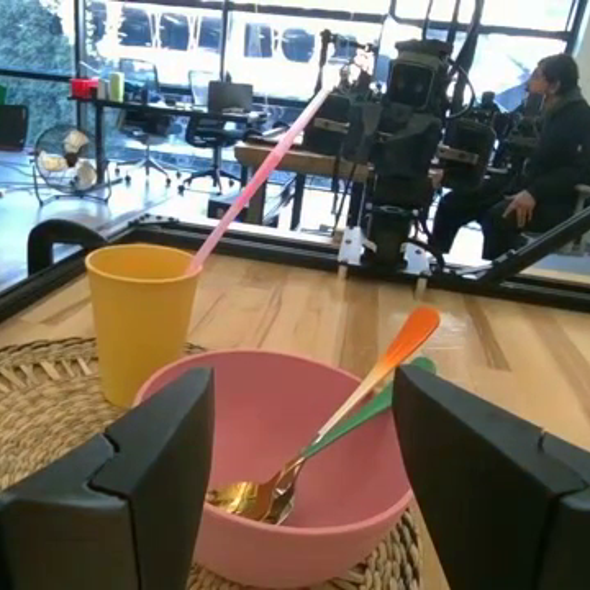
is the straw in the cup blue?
No, the straw is pink.
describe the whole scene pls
A wooden table holds a woven mat, a pink bowl with utensils in it and a yellow cup with a pink straw, with dark gripper jaws in the foreground. Behind the table there's black robotic equipment and a seated person in dark clothes. Further back are desks, office chairs, a fan and large windows.
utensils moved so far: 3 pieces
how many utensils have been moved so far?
3 pieces have been moved so far.
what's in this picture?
A gripper's dark jaws are at a pink bowl holding utensils with orange and green handles, next to a yellow cup with a straw on a wooden table.
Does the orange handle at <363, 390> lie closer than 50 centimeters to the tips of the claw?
Yes.
